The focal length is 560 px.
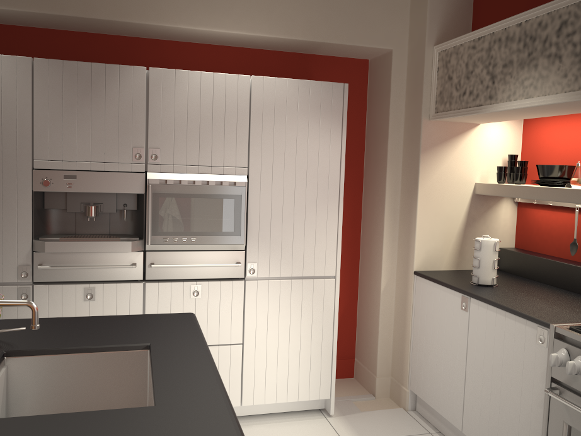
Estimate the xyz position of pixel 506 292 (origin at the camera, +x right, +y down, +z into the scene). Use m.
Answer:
(1.29, 0.44, 3.33)

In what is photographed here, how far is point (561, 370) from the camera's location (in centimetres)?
258

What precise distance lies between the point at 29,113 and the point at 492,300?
9.21 ft

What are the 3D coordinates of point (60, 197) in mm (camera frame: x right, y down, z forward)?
(-1396, -126, 3405)

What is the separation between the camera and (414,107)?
396cm

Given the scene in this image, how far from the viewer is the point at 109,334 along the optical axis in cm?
220

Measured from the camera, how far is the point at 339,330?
462cm

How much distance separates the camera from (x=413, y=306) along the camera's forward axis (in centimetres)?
397

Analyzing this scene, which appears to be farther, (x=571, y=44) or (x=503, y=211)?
(x=503, y=211)

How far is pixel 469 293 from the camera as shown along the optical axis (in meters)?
3.30

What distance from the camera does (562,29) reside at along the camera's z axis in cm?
269

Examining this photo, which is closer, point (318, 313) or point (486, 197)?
point (318, 313)

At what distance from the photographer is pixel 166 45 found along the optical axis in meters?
4.03

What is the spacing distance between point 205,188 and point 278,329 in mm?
1042

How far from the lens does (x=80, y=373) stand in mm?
2041

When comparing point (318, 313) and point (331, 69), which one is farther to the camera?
point (331, 69)

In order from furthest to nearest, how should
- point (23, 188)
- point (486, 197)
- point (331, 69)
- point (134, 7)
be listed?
point (331, 69) → point (486, 197) → point (134, 7) → point (23, 188)

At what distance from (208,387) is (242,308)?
1.90 metres

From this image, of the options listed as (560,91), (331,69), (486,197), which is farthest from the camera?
(331,69)

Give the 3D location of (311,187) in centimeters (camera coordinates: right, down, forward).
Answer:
(14, -20, 366)

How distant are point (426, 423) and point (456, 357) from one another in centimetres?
67

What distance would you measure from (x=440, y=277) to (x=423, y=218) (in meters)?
0.46

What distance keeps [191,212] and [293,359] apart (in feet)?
3.94
